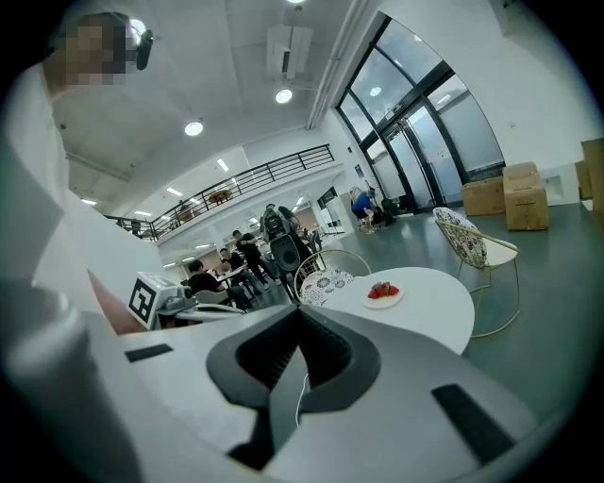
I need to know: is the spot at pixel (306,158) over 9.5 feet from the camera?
yes
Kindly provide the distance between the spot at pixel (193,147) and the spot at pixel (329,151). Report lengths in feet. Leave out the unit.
16.7
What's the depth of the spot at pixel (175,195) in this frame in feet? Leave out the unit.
13.9
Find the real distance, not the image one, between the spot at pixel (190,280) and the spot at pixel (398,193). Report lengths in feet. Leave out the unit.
17.7
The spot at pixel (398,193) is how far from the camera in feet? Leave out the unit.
12.5
